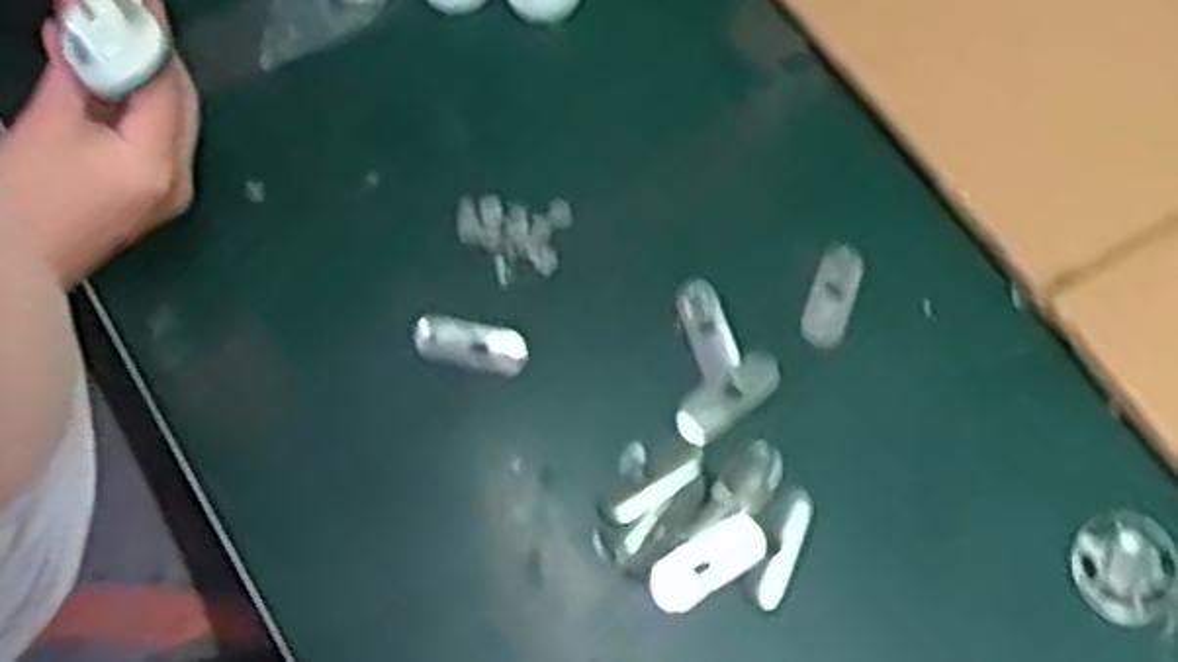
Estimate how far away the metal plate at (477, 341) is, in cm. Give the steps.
Opposite edges: (412, 334), (528, 356)
Physical size ~ 5.3 cm
Size in pixels = sqrt((528 - 412)**2 + (356 - 334)**2) = 118 px
Focal length ~ 1250 px
Distance = focal length * physical size / size in pixels = 1250 * 5.3 / 118 = 56.1 cm
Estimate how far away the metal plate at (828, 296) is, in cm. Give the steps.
Opposite edges: (848, 244), (816, 347)
Physical size ~ 4.8 cm
Size in pixels = sqrt((848 - 816)**2 + (347 - 244)**2) = 108 px
Distance = focal length * physical size / size in pixels = 1250 * 4.8 / 108 = 55.6 cm
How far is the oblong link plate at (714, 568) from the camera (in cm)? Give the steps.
Opposite edges: (651, 598), (759, 526)
Physical size ~ 5.3 cm
Size in pixels = sqrt((759 - 651)**2 + (598 - 526)**2) = 130 px
Distance = focal length * physical size / size in pixels = 1250 * 5.3 / 130 = 51.0 cm
